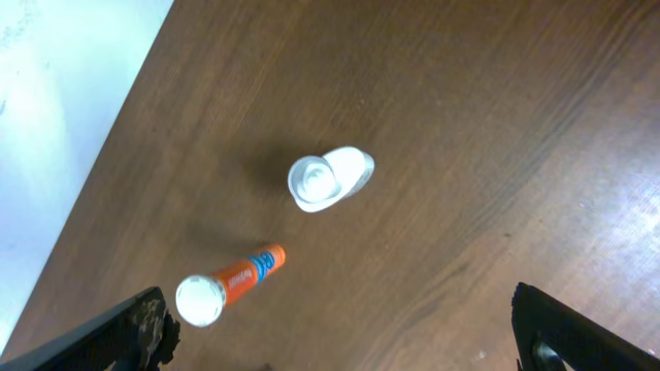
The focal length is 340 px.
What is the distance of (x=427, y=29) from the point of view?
0.32m

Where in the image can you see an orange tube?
(229, 283)

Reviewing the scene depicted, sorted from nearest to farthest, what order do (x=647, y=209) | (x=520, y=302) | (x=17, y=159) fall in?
1. (x=520, y=302)
2. (x=647, y=209)
3. (x=17, y=159)

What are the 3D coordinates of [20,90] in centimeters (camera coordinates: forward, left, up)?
(31.1, 28.8, 8.8)

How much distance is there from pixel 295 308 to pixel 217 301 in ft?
0.48

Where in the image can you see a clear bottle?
[330, 179]

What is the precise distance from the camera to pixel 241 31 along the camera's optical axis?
0.36m

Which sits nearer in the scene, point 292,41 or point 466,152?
point 466,152

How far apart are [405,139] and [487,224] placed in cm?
10.9

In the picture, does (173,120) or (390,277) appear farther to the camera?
(173,120)

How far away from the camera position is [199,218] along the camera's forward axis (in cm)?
38.3

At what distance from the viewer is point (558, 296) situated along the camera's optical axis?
298 mm

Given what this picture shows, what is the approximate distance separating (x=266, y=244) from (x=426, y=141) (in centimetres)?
19.8

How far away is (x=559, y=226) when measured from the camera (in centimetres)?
29.6

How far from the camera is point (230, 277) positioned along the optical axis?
0.25 meters

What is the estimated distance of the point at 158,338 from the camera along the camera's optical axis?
0.08 m

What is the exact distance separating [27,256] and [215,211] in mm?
260

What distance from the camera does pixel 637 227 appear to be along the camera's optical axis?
0.926 ft

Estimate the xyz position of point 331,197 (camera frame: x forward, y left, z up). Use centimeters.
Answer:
(23.9, -0.3, -0.9)
